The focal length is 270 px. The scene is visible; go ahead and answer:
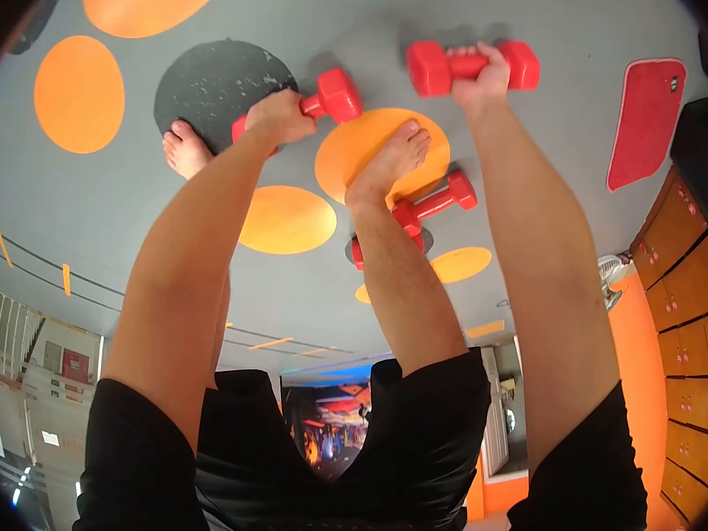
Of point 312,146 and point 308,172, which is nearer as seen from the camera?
point 312,146

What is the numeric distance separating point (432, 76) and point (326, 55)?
0.585 feet

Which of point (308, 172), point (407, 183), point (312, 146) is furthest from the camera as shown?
point (407, 183)

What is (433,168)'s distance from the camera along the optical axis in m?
0.613

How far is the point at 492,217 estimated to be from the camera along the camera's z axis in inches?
9.20

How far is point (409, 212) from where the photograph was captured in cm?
64.4

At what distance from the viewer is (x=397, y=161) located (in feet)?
1.666

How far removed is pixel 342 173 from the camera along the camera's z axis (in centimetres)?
57.6

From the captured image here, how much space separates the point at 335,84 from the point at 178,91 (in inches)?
11.35

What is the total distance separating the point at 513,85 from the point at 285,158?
45.2 centimetres

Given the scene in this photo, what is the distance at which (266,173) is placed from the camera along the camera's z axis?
0.564 m

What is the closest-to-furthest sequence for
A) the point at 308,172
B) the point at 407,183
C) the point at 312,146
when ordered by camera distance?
the point at 312,146
the point at 308,172
the point at 407,183

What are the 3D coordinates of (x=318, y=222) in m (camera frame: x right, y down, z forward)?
(-0.102, -0.122, 0.761)

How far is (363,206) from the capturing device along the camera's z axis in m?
0.522

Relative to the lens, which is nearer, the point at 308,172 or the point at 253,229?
the point at 308,172

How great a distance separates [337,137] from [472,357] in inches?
17.48

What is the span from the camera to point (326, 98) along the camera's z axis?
32.4 centimetres

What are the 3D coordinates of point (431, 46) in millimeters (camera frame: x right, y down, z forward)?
(102, -296, 266)

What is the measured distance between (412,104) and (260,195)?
45.6 cm

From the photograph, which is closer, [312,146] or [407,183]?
[312,146]

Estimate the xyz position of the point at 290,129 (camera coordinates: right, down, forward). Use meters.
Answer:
(-0.088, -0.188, 0.336)

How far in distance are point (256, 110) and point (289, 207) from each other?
1.284 ft

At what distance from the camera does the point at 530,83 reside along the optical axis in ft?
0.911
